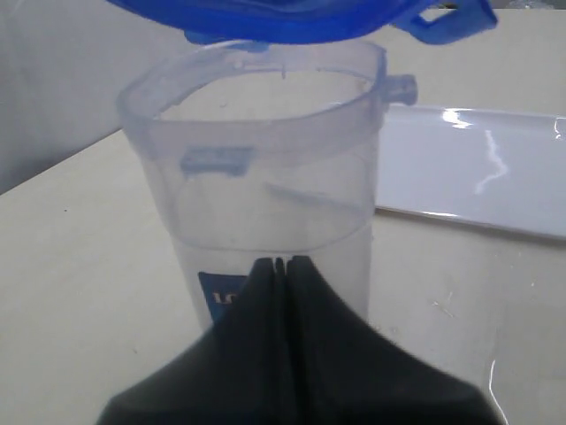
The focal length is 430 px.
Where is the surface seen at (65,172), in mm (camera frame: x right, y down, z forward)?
(-222, -21, 451)

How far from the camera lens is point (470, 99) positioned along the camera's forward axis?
0.49m

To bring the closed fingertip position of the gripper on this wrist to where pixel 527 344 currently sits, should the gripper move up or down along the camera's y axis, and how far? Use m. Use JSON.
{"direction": "down", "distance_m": 0.049}

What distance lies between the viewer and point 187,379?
2.42 inches

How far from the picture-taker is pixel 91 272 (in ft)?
1.03

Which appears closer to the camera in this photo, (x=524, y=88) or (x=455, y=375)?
(x=455, y=375)

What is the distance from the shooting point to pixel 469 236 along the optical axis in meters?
0.31

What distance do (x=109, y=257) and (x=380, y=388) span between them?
306mm

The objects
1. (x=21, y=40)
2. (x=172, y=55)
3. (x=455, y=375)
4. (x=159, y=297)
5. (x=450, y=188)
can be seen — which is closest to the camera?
(x=455, y=375)

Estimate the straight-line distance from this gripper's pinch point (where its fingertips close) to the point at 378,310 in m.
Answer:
0.16

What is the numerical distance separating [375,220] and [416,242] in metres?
0.04

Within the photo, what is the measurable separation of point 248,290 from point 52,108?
0.49 metres

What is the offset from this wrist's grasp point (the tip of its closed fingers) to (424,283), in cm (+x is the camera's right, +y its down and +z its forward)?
(8.8, 2.6, 15.6)

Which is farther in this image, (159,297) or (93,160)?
(93,160)

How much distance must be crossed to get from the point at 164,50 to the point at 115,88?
0.314ft

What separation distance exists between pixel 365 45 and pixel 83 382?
58.7 cm

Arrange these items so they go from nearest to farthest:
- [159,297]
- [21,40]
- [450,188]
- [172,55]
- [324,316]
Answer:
[324,316]
[159,297]
[450,188]
[21,40]
[172,55]

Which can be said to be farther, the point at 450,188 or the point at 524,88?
the point at 524,88

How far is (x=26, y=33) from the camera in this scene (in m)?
0.46

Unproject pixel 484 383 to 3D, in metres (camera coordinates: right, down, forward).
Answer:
(0.100, 0.095, 0.218)

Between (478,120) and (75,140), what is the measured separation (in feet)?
1.50

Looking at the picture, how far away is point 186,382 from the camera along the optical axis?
60 mm

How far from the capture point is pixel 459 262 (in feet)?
0.94

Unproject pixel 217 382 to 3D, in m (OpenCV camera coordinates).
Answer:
(-0.009, 0.026, 0.060)

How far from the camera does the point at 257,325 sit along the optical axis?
0.08 metres

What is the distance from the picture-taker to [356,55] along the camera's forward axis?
0.63m

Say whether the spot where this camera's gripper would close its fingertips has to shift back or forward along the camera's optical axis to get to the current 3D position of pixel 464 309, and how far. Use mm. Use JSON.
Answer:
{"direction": "forward", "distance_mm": 137}
